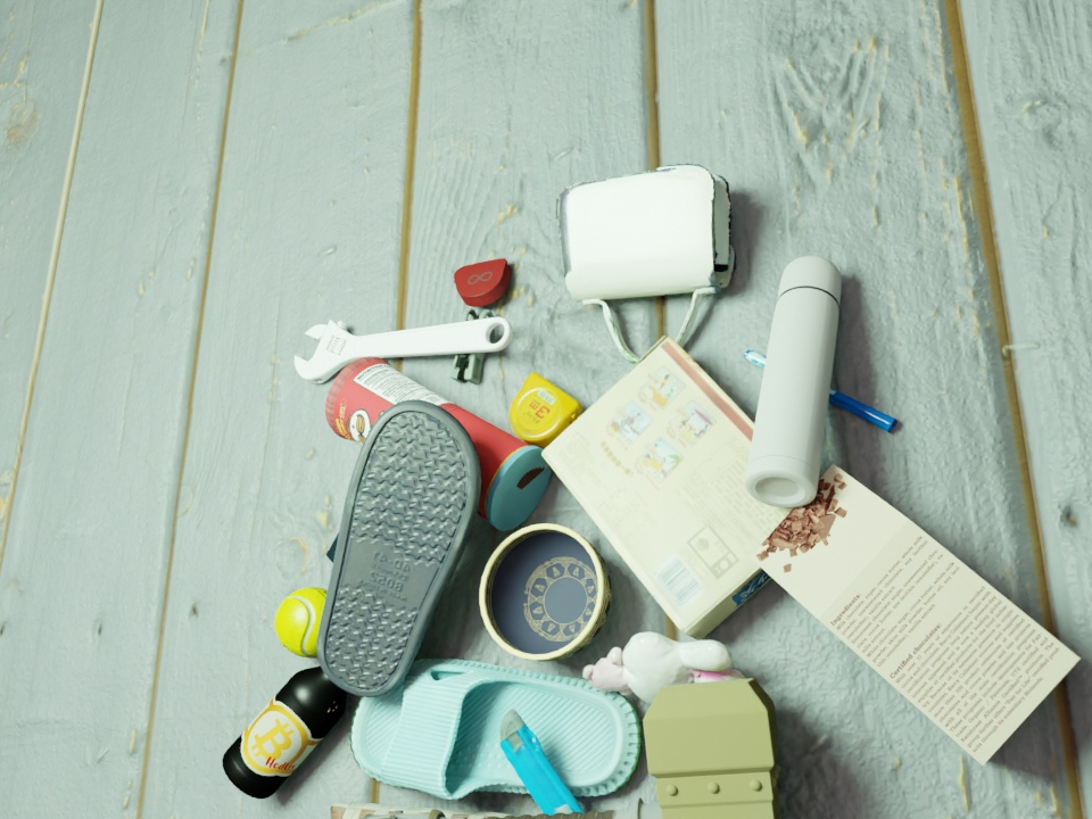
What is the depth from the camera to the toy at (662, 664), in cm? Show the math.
Opposite edges: (591, 685), (723, 644)
True size parallel to the image plane: about 10.9 cm
Size in the image = sqrt((723 - 591)^2 + (685 - 644)^2) = 138 px
Focal length: about 1040 px
Distance from the camera = focal length * true size / size in the image = 1040 * 10.9 / 138 = 82.1 cm
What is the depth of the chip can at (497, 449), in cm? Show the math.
Opposite edges: (332, 380), (540, 501)
True size parallel to the image plane: about 22.4 cm
Size in the image = sqrt((540 - 332)^2 + (501 - 380)^2) = 241 px
Distance from the camera = focal length * true size / size in the image = 1040 * 22.4 / 241 = 96.7 cm
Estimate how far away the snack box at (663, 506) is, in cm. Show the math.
Opposite edges: (610, 389), (763, 585)
True size parallel to the image plane: about 20.7 cm
Size in the image = sqrt((763 - 610)^2 + (585 - 389)^2) = 249 px
Distance from the camera = focal length * true size / size in the image = 1040 * 20.7 / 249 = 86.5 cm
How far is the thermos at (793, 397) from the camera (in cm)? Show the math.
Opposite edges: (818, 256), (777, 506)
True size parallel to the image plane: about 20.2 cm
Size in the image = sqrt((818 - 777)^2 + (506 - 256)^2) = 253 px
Distance from the camera = focal length * true size / size in the image = 1040 * 20.2 / 253 = 83.0 cm
